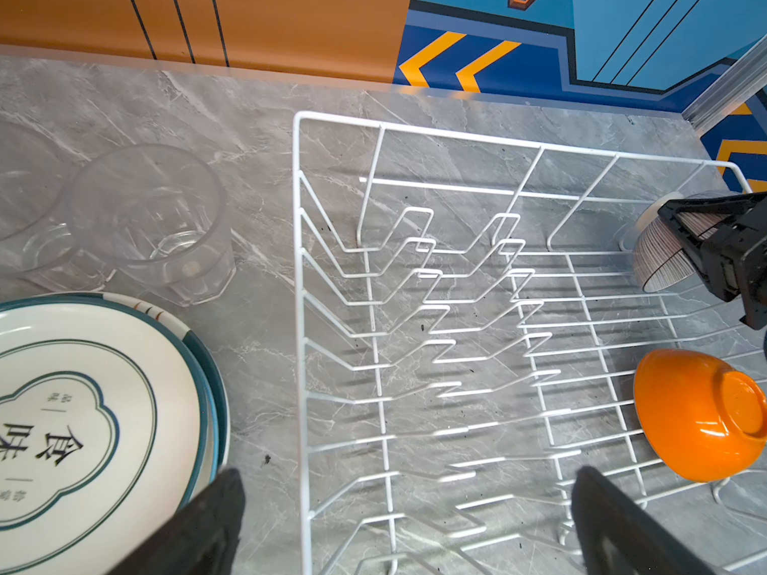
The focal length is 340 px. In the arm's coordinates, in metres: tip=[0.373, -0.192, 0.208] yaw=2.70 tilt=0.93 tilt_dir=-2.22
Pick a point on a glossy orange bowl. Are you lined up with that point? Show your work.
Glossy orange bowl: pixel (700, 403)
Where the gripper would land, going straight down: (340, 473)
Gap right in the picture ~ 0.293 m
Gap up in the picture ~ 0.047 m
Picture right, in the arm's axes = (cos(yaw), sin(yaw)) = (cos(2.70), sin(2.70)) = (-0.904, 0.427)
Picture up, in the arm's axes = (-sin(yaw), cos(yaw)) = (-0.427, -0.904)
Move = gap right * picture right + gap up * picture up = 0.293 * (-0.904, 0.427) + 0.047 * (-0.427, -0.904) = (-0.285, 0.083) m
Goal = tip + move = (0.373, -0.192) + (-0.285, 0.083) = (0.088, -0.109) m
Length of the move = sqrt((-0.285)**2 + 0.083**2) = 0.297 m
Lined up (within 0.02 m)? 0.297 >= 0.02, so no
